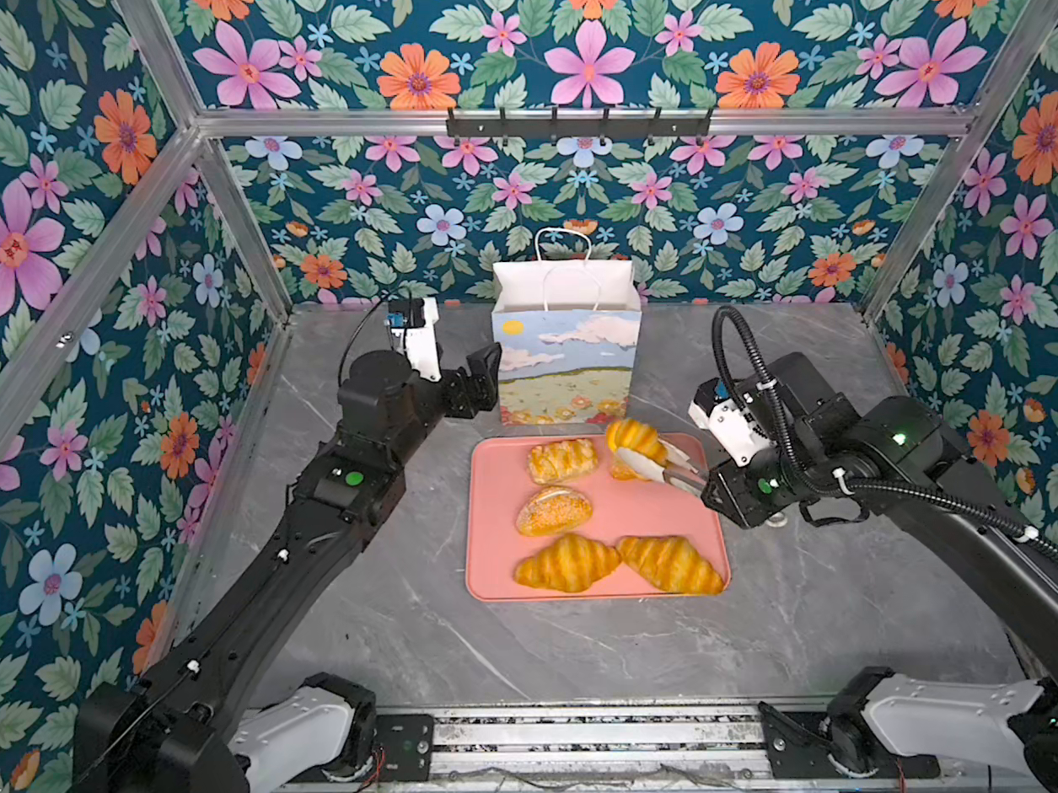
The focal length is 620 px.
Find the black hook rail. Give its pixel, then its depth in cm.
(555, 125), 94.0 cm
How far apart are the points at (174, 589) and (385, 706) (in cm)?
39.2
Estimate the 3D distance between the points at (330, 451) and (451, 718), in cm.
42.5
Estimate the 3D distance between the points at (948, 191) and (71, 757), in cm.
128.3
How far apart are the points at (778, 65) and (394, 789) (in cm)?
108.1
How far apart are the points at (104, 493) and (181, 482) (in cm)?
15.7
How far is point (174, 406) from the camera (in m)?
0.95
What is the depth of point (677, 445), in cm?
79.4
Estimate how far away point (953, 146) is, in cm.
97.1
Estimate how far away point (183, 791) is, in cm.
38.4
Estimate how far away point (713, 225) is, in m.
1.13
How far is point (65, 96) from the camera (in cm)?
72.6
